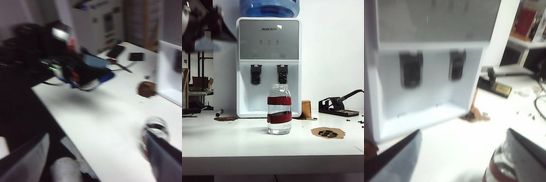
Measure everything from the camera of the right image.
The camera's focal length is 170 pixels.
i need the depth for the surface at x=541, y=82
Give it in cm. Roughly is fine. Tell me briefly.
The surface at x=541, y=82 sits 80 centimetres from the camera.

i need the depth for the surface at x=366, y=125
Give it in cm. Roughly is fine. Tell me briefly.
The surface at x=366, y=125 sits 44 centimetres from the camera.

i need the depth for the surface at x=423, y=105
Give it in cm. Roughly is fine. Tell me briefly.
The surface at x=423, y=105 sits 44 centimetres from the camera.

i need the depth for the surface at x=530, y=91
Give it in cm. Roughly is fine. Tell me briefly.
The surface at x=530, y=91 sits 71 centimetres from the camera.

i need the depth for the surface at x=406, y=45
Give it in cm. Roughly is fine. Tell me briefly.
The surface at x=406, y=45 sits 28 centimetres from the camera.

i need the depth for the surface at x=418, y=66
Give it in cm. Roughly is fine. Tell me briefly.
The surface at x=418, y=66 sits 34 centimetres from the camera.

